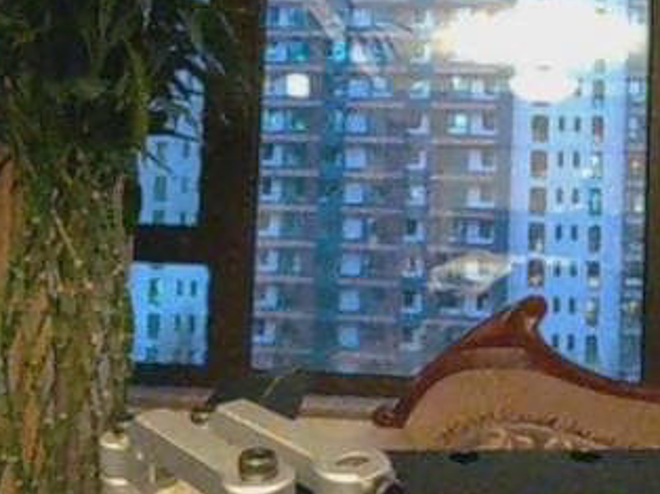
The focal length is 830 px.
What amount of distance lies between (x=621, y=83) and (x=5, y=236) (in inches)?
71.18

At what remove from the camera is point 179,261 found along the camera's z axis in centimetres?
269.8

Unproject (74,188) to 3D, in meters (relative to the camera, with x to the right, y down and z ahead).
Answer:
(-0.508, -0.124, 1.773)

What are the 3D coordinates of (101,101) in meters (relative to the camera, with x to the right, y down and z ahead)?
(-0.454, -0.298, 1.752)

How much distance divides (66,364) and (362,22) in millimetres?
1352

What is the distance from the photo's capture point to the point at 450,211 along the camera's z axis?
8.306 feet

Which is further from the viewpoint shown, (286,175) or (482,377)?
(286,175)

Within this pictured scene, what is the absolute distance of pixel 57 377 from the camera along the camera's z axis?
1.83 m

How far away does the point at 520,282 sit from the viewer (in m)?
2.50

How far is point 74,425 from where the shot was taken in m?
1.86

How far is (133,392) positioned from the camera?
2.67m

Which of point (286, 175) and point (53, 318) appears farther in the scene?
point (286, 175)

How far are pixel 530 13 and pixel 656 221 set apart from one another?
74.7cm

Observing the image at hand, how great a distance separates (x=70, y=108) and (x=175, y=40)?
247 mm

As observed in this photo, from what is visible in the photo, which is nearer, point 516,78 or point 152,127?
point 152,127

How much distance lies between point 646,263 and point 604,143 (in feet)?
1.27

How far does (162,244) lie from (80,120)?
3.227ft

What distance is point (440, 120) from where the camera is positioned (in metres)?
2.52

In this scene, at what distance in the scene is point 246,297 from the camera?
2664 mm

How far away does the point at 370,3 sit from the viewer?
8.365 feet

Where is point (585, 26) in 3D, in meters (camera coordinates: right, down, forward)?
(0.781, -0.680, 2.424)
